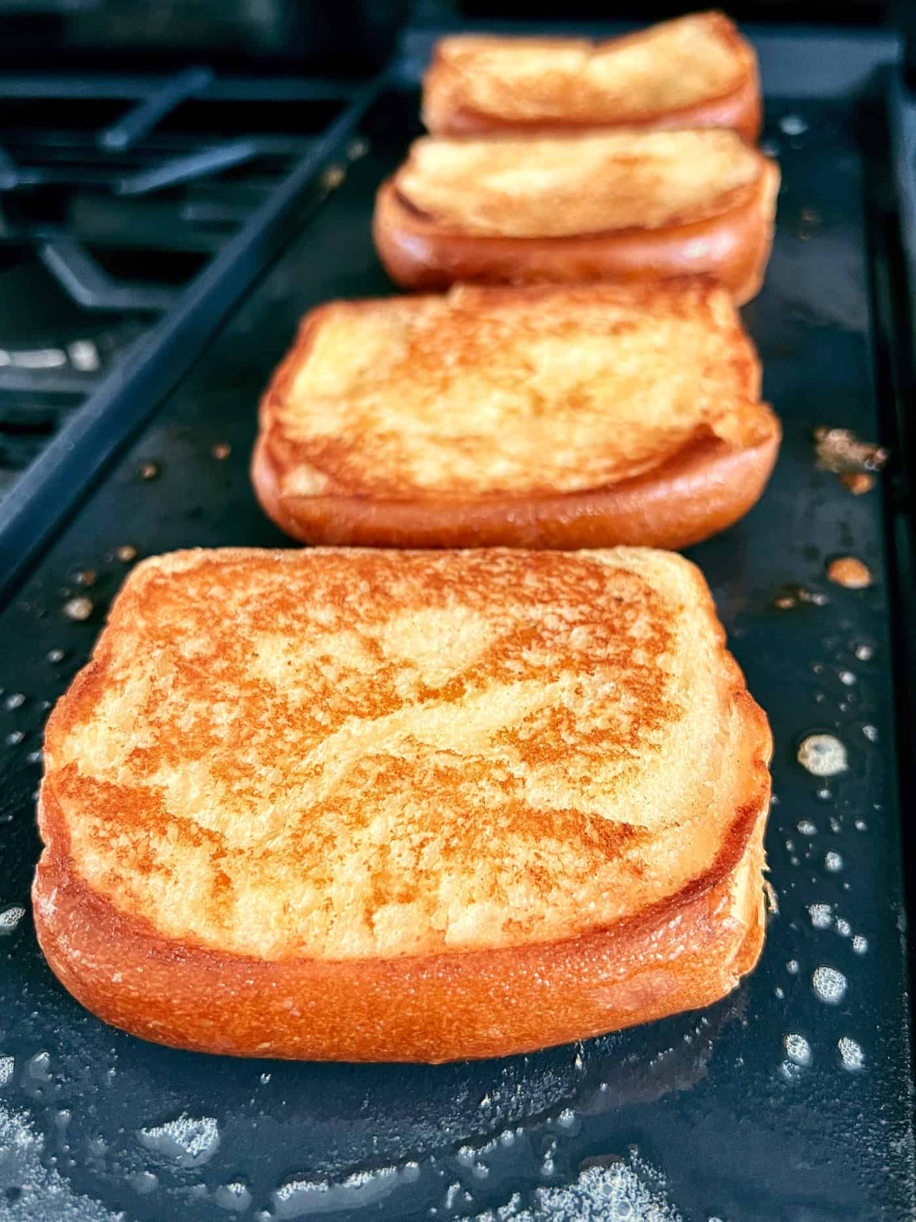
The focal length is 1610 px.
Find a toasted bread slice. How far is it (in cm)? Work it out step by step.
Position in the image: (401, 806)
Endpoints: (40, 824), (767, 781)
Size in the image = √((767 - 40)² + (824 - 781)²) = 728 px
Physical size ≈ 12.0 cm
Depth = focal length · physical size / size in the image = 1610 · 12.0 / 728 = 26.5 cm
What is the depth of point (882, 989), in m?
0.264
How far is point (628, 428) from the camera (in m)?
0.336
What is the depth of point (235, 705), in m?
0.283
